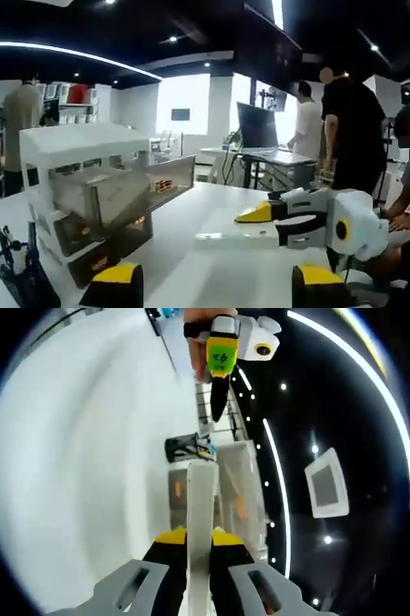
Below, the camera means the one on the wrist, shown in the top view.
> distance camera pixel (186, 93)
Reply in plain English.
Around 507 centimetres.
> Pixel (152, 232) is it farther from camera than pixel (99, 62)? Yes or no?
No
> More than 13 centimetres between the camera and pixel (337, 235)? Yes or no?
Yes
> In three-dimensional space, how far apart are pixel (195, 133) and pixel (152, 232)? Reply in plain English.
Best guess: 476 centimetres.
